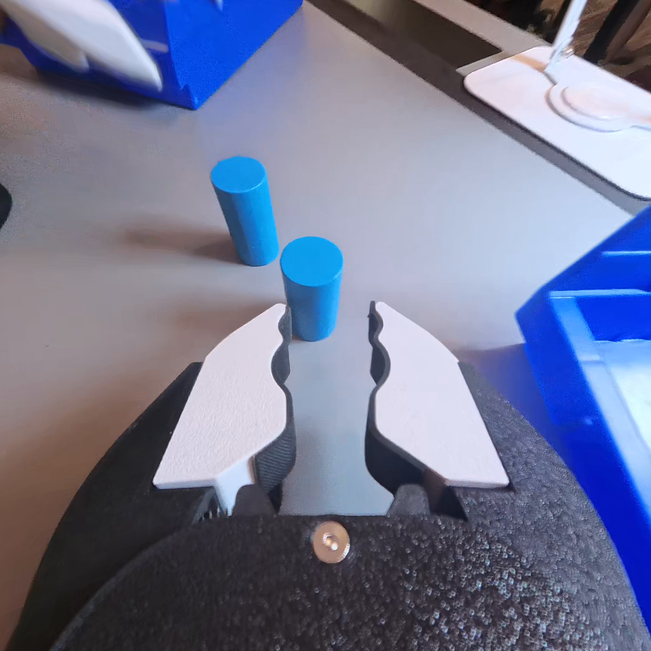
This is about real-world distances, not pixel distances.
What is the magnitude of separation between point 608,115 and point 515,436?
39.8cm

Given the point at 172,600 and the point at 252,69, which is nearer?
the point at 172,600

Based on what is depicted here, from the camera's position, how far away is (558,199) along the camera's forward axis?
10.05 inches

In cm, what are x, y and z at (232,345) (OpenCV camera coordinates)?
(-3.0, 0.7, 10.1)

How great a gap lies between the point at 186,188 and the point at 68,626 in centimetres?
26.4

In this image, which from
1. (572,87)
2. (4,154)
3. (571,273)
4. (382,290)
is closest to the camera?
(571,273)

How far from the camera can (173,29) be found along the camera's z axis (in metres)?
0.232

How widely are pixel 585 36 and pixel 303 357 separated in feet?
10.776

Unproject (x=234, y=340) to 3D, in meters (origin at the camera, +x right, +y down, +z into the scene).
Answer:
(-0.031, 0.005, 0.104)

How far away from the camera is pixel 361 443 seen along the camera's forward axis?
0.164m

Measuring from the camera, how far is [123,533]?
55 millimetres

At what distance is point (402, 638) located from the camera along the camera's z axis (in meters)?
0.040

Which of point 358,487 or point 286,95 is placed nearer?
point 358,487

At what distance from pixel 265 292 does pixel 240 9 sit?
296 millimetres

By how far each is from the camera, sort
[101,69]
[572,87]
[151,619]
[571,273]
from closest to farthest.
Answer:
[151,619]
[571,273]
[101,69]
[572,87]

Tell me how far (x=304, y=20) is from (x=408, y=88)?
7.24 inches

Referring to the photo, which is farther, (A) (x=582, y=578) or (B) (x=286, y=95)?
(B) (x=286, y=95)

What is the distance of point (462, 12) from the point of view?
0.416 m

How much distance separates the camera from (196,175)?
255 millimetres

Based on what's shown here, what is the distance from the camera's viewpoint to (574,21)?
30.4 centimetres

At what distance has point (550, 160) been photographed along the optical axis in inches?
11.00

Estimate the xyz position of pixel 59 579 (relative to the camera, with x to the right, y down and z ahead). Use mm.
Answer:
(-42, 40, 49)

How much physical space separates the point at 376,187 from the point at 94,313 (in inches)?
8.79
